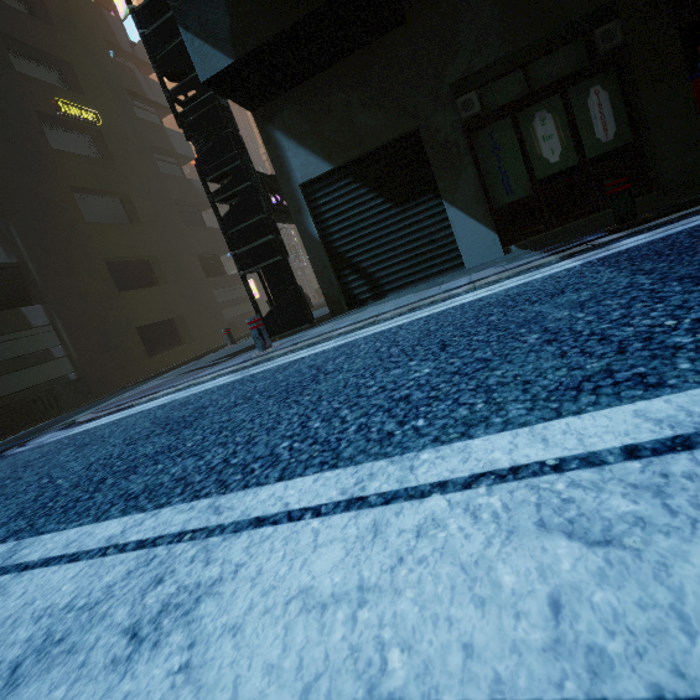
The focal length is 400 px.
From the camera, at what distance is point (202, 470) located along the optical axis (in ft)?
6.33

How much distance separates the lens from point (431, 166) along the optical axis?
653 centimetres

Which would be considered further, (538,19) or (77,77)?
(77,77)

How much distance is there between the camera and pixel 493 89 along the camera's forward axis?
6.26 m

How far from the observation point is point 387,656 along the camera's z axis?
695 millimetres

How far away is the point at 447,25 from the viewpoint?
5934 mm

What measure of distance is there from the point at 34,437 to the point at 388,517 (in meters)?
8.75

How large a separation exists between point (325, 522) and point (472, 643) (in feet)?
1.71

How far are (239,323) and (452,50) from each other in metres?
19.3

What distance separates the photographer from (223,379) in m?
5.07

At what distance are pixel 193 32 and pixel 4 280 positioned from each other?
11746 millimetres

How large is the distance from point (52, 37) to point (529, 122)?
70.1ft

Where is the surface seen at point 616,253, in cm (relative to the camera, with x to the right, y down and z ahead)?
(223, -81, 326)

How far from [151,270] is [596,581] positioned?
21.3 meters

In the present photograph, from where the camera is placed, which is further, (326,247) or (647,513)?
(326,247)

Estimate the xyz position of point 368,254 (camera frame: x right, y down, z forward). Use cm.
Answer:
(35, -179, 730)

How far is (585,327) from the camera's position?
181cm

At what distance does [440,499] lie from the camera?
3.29 feet

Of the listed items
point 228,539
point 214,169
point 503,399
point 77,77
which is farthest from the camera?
point 77,77

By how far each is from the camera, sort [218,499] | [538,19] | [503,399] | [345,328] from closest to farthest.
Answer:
[503,399] < [218,499] < [345,328] < [538,19]

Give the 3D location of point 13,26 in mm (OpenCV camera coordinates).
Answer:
(-13219, -12716, 15166)

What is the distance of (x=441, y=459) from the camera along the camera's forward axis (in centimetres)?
119

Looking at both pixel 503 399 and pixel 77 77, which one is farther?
pixel 77 77
